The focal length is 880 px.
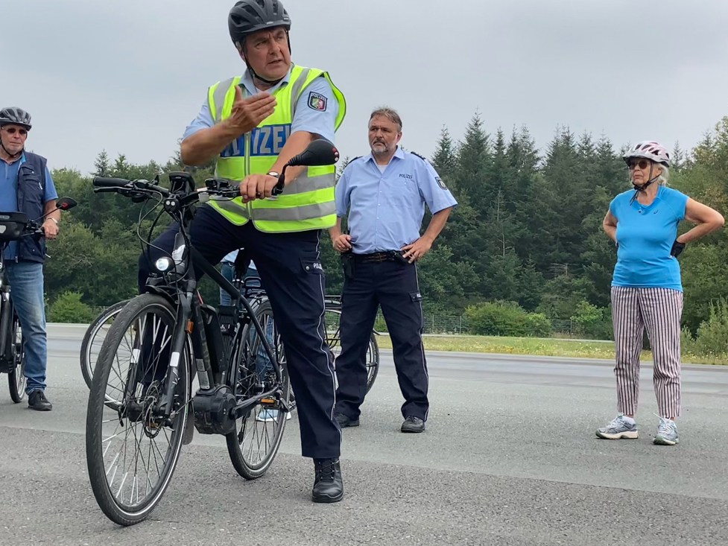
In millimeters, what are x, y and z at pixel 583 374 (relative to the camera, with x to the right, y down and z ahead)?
(2893, 1334, 11611)

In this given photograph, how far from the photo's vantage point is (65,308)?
1779 inches

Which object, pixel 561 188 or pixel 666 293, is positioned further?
pixel 561 188

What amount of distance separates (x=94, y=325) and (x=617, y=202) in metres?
4.13

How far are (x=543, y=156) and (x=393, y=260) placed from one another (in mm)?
61158

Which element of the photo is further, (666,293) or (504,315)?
(504,315)

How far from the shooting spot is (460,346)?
818 inches

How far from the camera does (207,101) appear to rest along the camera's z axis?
158 inches

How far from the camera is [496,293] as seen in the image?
56.6 meters

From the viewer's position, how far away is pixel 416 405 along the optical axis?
615 cm

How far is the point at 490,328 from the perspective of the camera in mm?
46729

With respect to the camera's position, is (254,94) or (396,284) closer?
(254,94)

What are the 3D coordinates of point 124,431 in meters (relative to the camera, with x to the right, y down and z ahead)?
(-0.92, 0.61, 3.36)

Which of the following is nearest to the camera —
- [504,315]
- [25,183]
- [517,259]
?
[25,183]

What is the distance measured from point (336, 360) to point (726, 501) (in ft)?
16.4

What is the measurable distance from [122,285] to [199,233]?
4404cm

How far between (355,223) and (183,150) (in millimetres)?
2754

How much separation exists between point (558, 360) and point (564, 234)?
146 ft

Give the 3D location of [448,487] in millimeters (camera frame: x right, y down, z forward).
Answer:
(394, 1004, 4122)

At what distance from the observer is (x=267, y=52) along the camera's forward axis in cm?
378

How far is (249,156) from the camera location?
3.88 meters

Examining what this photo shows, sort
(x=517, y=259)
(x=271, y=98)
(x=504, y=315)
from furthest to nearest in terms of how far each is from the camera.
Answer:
(x=517, y=259)
(x=504, y=315)
(x=271, y=98)

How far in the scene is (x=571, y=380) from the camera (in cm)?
1044
